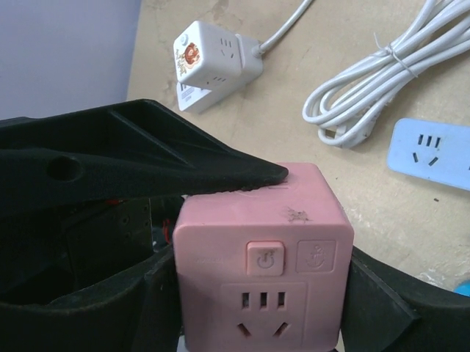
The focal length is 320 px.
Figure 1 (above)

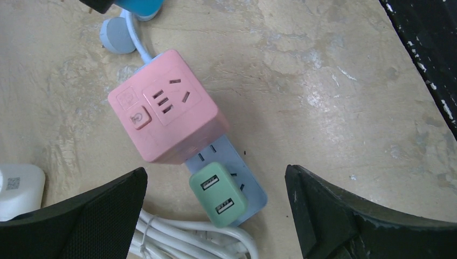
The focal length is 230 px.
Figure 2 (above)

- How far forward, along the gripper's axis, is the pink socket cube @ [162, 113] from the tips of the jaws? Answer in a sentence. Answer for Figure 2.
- Only counting the approach direction, the pink socket cube @ [162, 113] is forward of the fingertip plane by 2.9 cm.
